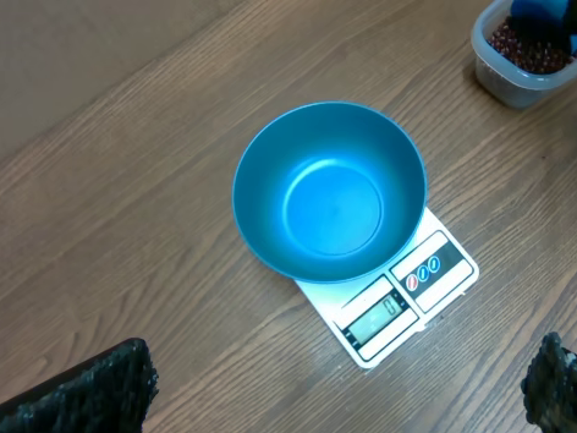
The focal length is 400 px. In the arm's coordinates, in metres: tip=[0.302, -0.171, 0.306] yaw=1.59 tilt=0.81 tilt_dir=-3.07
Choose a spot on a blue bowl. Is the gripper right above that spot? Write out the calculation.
Blue bowl: pixel (330, 187)
Spot straight below the gripper: (364, 366)
Offset right in the image ≈ -0.034 m
Offset up in the image ≈ 0.174 m
Image right, in the arm's axes = (cos(yaw), sin(yaw)) = (cos(1.59), sin(1.59)) = (-0.019, 1.000)
Image up, in the arm's axes = (-sin(yaw), cos(yaw)) = (-1.000, -0.019)
Move = offset right · image right + offset up · image up = -0.034 · (-0.019, 1.000) + 0.174 · (-1.000, -0.019) = (-0.173, -0.037) m
New position = tip + move = (0.302, -0.171) + (-0.173, -0.037) = (0.129, -0.208) m
Distance to move = √((-0.173)² + (-0.037)²) = 0.177 m
Lined up (within 0.02 m)? 0.177 ≥ 0.02, so no
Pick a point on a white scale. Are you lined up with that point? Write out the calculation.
White scale: pixel (377, 307)
Spot straight below the gripper: (364, 366)
Offset right in the image ≈ 0.012 m
Offset up in the image ≈ 0.055 m
Image right, in the arm's axes = (cos(yaw), sin(yaw)) = (cos(1.59), sin(1.59)) = (-0.019, 1.000)
Image up, in the arm's axes = (-sin(yaw), cos(yaw)) = (-1.000, -0.019)
Move = offset right · image right + offset up · image up = 0.012 · (-0.019, 1.000) + 0.055 · (-1.000, -0.019) = (-0.055, 0.011) m
New position = tip + move = (0.302, -0.171) + (-0.055, 0.011) = (0.247, -0.160) m
Distance to move = √((-0.055)² + 0.011²) = 0.056 m
Lined up (within 0.02 m)? 0.056 ≥ 0.02, so no
